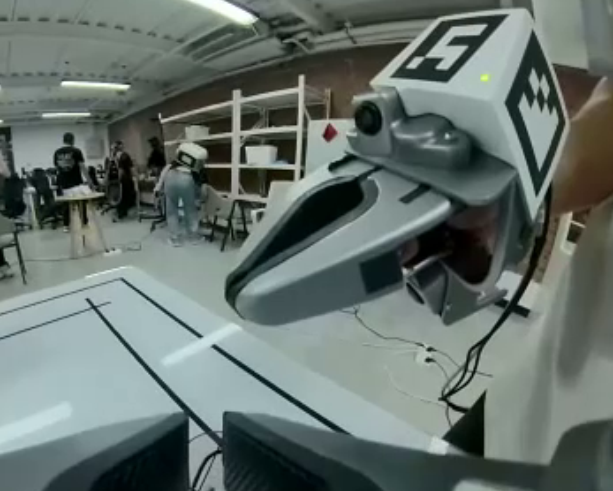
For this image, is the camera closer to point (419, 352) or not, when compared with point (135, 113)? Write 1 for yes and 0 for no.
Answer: 1
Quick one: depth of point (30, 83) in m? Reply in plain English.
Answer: Maybe 2.58 m.
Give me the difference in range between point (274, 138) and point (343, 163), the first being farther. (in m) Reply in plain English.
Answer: The gap is 3.65 m.
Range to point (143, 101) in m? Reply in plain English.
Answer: Depth: 4.58 m.
